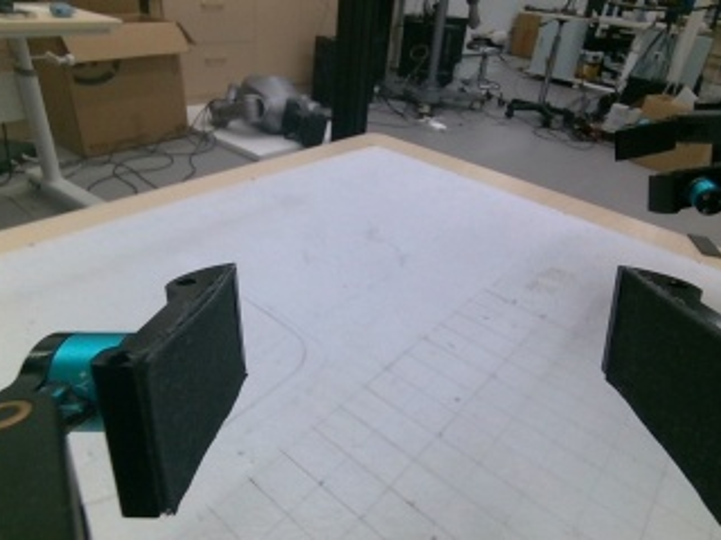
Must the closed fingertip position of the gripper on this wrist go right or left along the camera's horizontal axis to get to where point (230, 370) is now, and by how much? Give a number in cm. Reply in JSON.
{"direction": "left", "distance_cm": 3.8}

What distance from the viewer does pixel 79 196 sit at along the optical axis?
1716 millimetres

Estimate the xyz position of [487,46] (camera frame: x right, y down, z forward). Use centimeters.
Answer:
(102.3, -179.9, 387.6)

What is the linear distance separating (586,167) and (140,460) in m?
3.114

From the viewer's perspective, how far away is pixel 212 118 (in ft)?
8.605

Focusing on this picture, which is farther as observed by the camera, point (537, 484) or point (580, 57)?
point (580, 57)

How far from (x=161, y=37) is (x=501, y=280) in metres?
2.293

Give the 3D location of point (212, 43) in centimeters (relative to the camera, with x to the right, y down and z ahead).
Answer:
(-82.0, -126.2, 274.1)

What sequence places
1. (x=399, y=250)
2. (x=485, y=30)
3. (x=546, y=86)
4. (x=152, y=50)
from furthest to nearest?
1. (x=485, y=30)
2. (x=546, y=86)
3. (x=152, y=50)
4. (x=399, y=250)

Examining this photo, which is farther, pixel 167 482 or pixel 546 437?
pixel 546 437

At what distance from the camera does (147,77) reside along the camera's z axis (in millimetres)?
2234

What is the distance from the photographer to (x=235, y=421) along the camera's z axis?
0.801 ft

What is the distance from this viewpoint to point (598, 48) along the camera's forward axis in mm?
3721

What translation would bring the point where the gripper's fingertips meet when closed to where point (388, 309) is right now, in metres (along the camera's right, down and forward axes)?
(0.006, 0.019, 0.220)

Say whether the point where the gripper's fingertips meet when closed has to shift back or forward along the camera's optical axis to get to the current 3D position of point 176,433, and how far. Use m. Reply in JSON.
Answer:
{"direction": "back", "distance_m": 0.039}

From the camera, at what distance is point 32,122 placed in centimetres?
165.6

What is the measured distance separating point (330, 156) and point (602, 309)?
15.25 inches

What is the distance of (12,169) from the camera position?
1.940 m

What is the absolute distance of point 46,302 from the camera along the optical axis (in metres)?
0.309

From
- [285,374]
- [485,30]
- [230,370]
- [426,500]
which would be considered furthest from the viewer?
[485,30]

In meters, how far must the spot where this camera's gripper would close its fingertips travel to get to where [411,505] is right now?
0.139

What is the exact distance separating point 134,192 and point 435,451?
6.448 ft

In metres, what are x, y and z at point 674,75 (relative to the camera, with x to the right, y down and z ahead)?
(2.063, -1.279, 3.114)

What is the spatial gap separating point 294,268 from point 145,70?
2.249 meters

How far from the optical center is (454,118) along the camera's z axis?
11.192 ft

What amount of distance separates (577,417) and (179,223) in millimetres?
328

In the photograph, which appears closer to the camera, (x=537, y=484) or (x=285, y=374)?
(x=537, y=484)
